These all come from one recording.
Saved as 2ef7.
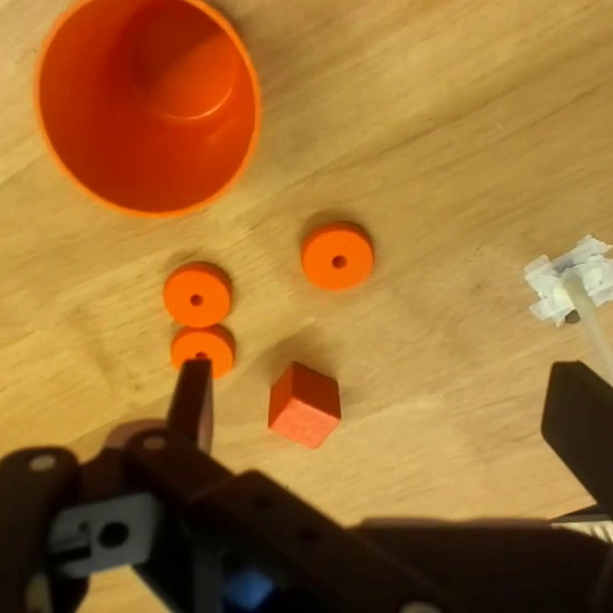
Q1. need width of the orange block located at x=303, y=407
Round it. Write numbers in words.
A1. Four centimetres

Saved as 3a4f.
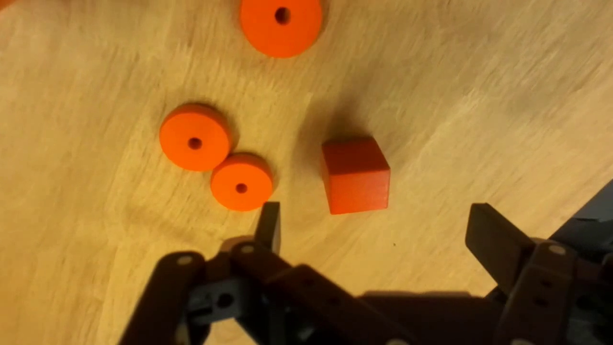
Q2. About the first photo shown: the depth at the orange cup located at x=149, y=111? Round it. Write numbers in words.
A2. Twenty-nine centimetres

